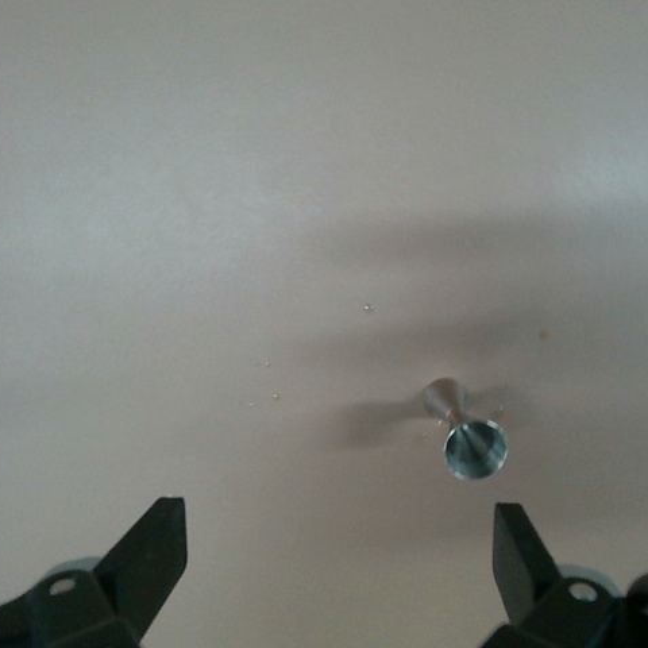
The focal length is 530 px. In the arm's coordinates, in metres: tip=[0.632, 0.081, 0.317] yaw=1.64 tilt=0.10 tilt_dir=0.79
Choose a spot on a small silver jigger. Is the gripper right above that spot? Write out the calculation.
Small silver jigger: at (444, 397)
Spot straight below the gripper: (339, 341)
Gap right in the image ~ 0.099 m
Gap up in the image ~ -0.059 m
Image right, in the arm's axes = (cos(yaw), sin(yaw)) = (cos(1.64), sin(1.64)) = (-0.069, 0.998)
Image up, in the arm's axes = (-sin(yaw), cos(yaw)) = (-0.998, -0.069)
Move = gap right * image right + gap up * image up = 0.099 * (-0.069, 0.998) + (-0.059) * (-0.998, -0.069) = (0.052, 0.103) m
New position = tip + move = (0.632, 0.081) + (0.052, 0.103) = (0.684, 0.184) m
Length of the move = sqrt(0.052**2 + 0.103**2) = 0.115 m
Lined up (within 0.02 m)? 0.115 >= 0.02, so no
